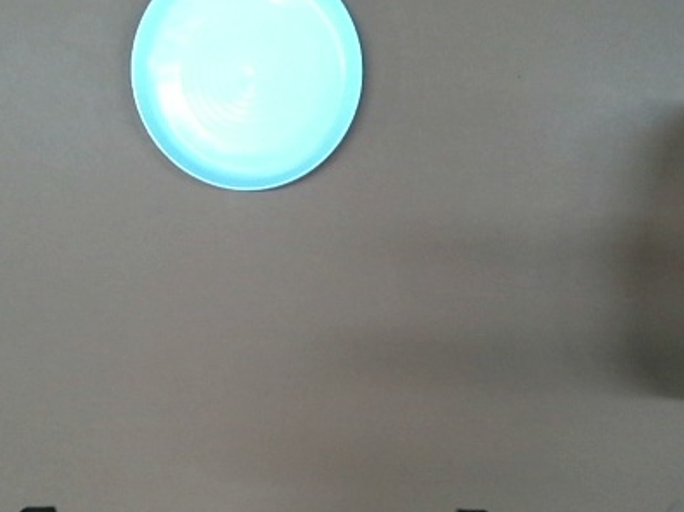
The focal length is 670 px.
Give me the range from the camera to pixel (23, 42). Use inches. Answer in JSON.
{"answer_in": 21.4}
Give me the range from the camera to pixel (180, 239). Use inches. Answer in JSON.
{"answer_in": 22.6}
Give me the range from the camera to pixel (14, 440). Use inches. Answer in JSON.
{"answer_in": 23.3}
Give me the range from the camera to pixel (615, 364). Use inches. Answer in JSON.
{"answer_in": 24.1}
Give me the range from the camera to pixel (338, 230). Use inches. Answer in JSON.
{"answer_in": 22.9}
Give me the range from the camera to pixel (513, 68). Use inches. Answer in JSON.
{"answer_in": 22.4}
